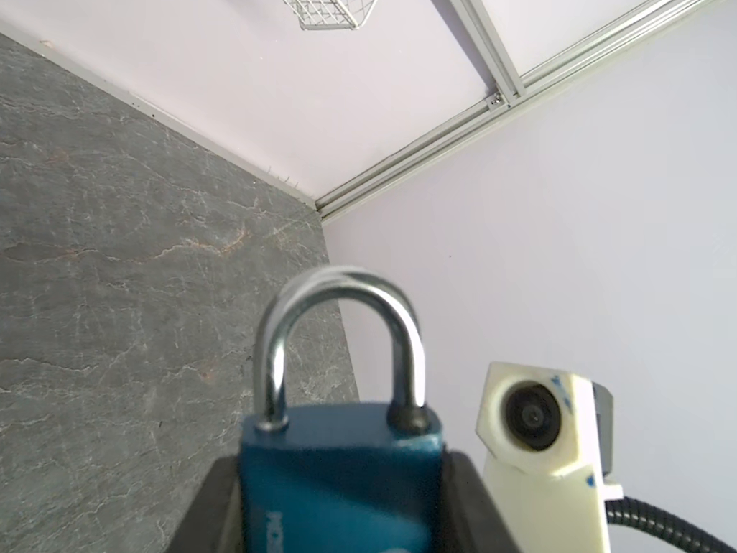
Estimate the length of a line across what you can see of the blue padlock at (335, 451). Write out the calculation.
Physical span ≈ 3.6 cm
Opposite edges: (240, 451), (442, 451)
Apparent span = 442 - 240 = 202 px
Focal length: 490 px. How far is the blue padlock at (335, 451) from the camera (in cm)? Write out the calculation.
Distance = focal length * physical span / apparent span = 490 * 3.6 / 202 = 8.7 cm
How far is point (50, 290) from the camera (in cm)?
41.0
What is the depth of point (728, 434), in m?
0.552
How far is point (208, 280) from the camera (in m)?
0.573
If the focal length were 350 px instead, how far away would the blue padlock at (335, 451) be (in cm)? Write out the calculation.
Distance = focal length * physical span / apparent span = 350 * 3.6 / 202 = 6.2 cm
